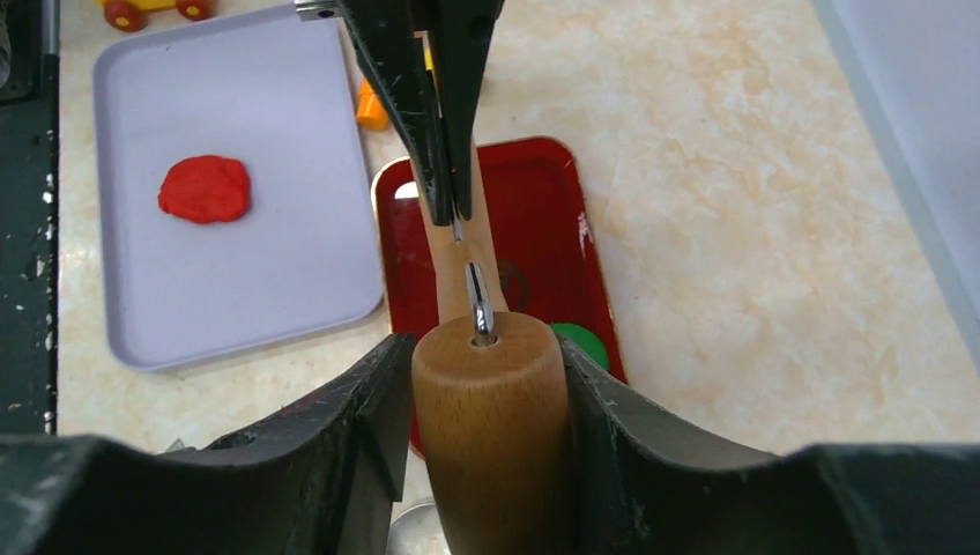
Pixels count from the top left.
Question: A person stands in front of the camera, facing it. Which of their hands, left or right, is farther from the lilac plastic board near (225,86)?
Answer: left

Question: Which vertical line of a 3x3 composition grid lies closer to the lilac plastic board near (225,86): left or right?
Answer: left

